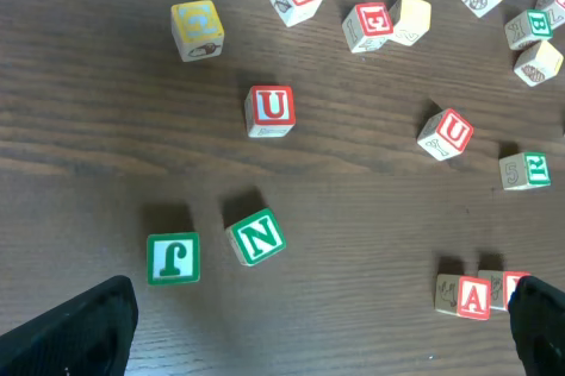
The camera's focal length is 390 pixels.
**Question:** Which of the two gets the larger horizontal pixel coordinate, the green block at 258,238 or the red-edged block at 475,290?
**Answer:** the red-edged block

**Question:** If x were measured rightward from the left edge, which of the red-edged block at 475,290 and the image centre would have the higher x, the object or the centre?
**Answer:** the object

